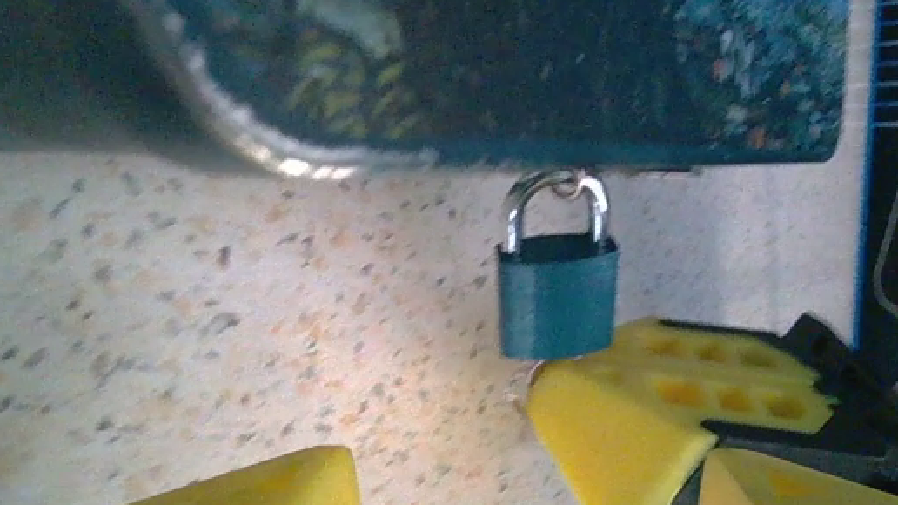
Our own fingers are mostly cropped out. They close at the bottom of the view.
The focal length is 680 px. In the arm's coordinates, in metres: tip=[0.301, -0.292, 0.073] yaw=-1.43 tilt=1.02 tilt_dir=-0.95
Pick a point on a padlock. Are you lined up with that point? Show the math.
Padlock: at (556, 277)
Going straight down, the gripper lands at: (263, 399)
Offset right in the picture ≈ 0.037 m
Offset up in the picture ≈ 0.023 m
Picture right, in the arm's axes = (cos(yaw), sin(yaw)) = (cos(-1.43), sin(-1.43)) = (0.140, -0.990)
Picture up, in the arm's axes = (-sin(yaw), cos(yaw)) = (0.990, 0.140)
Move = offset right · picture right + offset up · picture up = 0.037 · (0.140, -0.990) + 0.023 · (0.990, 0.140) = (0.028, -0.033) m
New position = tip + move = (0.301, -0.292) + (0.028, -0.033) = (0.329, -0.325) m
Distance to move = √(0.028² + (-0.033)²) = 0.043 m
Lined up (within 0.02 m)? 0.043 ≥ 0.02, so no
